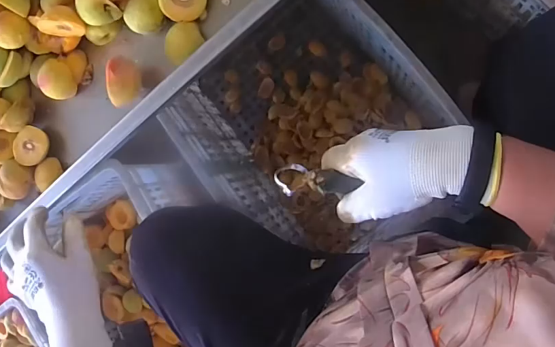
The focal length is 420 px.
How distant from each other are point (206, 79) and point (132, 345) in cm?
65.6

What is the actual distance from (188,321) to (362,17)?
46.6 cm

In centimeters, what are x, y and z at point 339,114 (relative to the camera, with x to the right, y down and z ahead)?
(12.4, -11.1, 81.2)

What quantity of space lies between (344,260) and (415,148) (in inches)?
9.17

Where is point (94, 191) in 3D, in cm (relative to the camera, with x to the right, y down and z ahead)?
(-35.1, 4.0, 75.4)

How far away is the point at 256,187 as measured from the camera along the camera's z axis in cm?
77.9

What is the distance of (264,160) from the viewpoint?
86.2 centimetres

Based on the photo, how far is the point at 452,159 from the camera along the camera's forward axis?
1.045 feet

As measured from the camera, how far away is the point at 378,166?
34.6cm

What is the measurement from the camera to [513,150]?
303mm

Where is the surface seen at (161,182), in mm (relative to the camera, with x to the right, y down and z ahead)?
(-229, 19, 809)

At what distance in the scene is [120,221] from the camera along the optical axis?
849 mm

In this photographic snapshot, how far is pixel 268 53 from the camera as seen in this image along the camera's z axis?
86.5 cm

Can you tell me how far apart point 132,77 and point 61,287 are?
0.840 feet

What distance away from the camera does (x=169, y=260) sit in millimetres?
485

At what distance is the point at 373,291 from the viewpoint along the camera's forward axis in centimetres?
34.7

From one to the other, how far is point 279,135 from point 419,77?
1.209 ft
